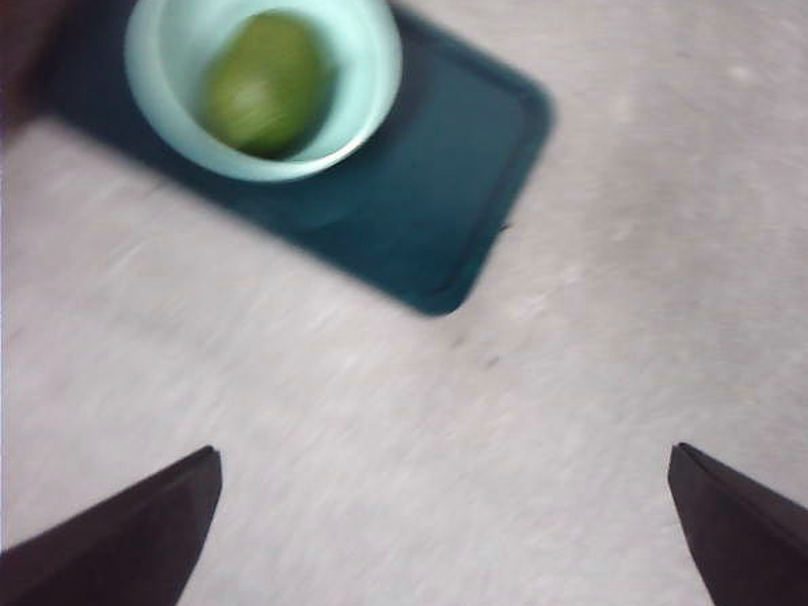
The gap from the gripper tips to the avocado at (263,82) is around 0.256 meters.
Compared with the jaws, the bowl at (368,61) is off to the left.
Along where the gripper points, the separation between its tips and the bowl at (368,61) is 0.251 meters.
